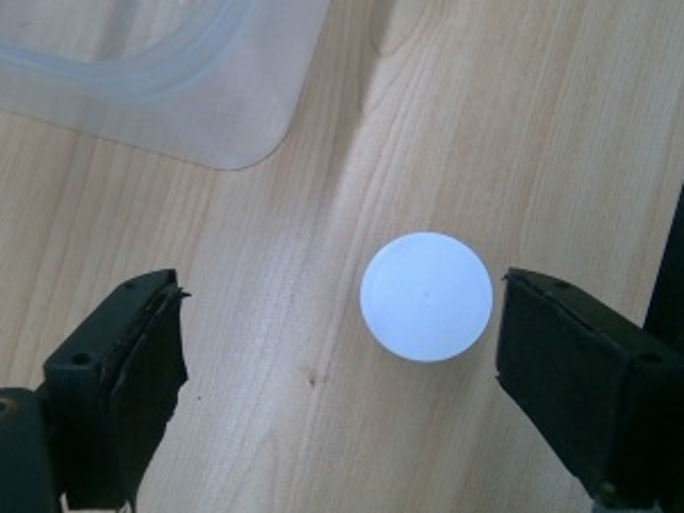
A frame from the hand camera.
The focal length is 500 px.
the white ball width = 3.9 centimetres.
